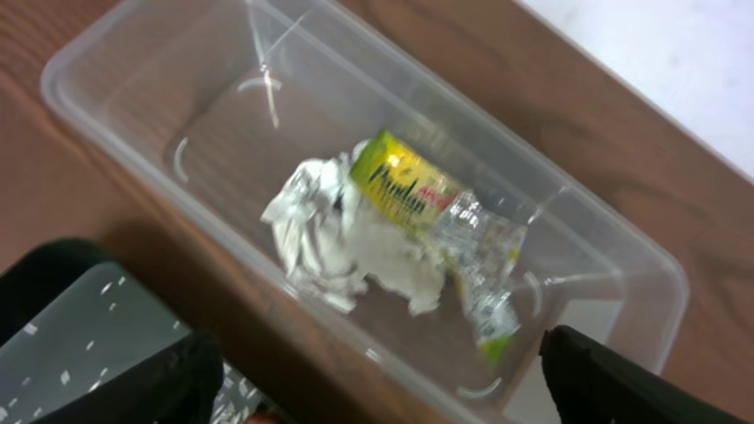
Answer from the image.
Question: lateral/vertical alignment correction for the tub located at x=105, y=59
Use cm.
Answer: 13.6 centimeters to the left and 5.8 centimeters up should do it.

Question: Is the yellow-green wrapper located at x=431, y=205 less than 6.5 centimeters away from the gripper tips or not?
Answer: no

Question: How far away is the crumpled white tissue located at x=324, y=242 from the hand's fingertips? Use cm.
Answer: About 15.6 centimeters straight-line.

Question: Please report the distance between the lens and the tub located at x=105, y=59. Use cm.
Answer: Estimated at 18.8 centimeters.

